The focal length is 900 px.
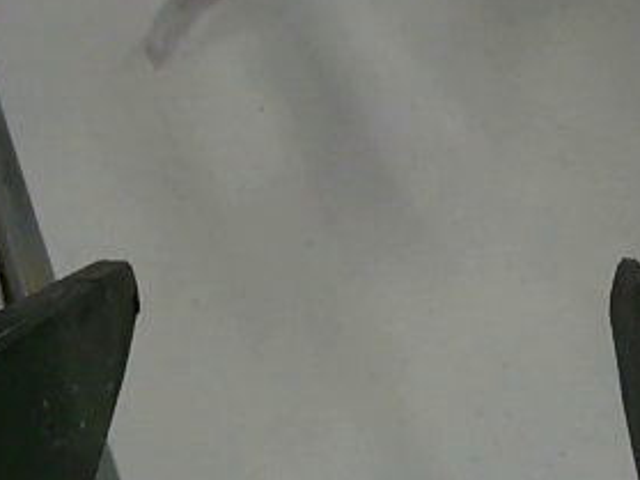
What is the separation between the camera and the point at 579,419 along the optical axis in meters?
0.339

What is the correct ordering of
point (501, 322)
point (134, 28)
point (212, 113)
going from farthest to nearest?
1. point (134, 28)
2. point (212, 113)
3. point (501, 322)

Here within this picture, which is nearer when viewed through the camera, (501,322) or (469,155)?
(501,322)

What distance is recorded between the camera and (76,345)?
13.0 centimetres

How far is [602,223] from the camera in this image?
0.355 metres

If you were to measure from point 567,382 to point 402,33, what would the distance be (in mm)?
186

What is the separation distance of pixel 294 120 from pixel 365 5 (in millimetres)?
68

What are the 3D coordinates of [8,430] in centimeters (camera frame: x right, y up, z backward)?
(-3.6, -2.2, -10.9)

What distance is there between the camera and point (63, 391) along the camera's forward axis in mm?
126

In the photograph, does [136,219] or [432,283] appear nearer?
[432,283]

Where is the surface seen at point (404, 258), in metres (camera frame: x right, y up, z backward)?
(0.038, -0.008, -0.395)

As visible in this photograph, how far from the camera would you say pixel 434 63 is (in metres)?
0.416

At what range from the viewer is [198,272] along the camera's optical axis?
1.474 ft

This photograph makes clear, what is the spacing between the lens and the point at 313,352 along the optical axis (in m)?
0.405

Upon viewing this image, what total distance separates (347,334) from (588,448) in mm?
116

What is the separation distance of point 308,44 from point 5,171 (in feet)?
0.679

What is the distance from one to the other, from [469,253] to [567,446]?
89 mm

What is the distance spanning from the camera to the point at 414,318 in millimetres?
385

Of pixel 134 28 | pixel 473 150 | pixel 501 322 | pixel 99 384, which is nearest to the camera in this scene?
pixel 99 384

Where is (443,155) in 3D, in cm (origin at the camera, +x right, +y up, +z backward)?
(5.6, 3.8, -40.0)

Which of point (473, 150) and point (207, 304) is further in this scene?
point (207, 304)

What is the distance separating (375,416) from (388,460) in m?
0.019

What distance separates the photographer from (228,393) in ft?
1.380
